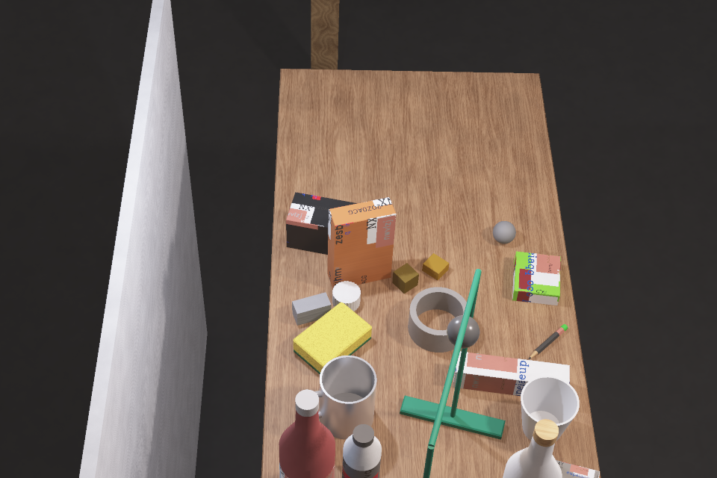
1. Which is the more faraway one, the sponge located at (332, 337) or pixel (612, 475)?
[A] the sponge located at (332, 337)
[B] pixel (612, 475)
[B] pixel (612, 475)
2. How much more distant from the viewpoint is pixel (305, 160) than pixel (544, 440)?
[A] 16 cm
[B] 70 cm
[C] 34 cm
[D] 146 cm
[B] 70 cm
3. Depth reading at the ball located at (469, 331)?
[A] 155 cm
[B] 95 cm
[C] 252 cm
[A] 155 cm
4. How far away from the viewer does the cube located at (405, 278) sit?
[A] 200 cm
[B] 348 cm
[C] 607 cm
[A] 200 cm
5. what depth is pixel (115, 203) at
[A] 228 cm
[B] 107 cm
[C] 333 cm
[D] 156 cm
[C] 333 cm
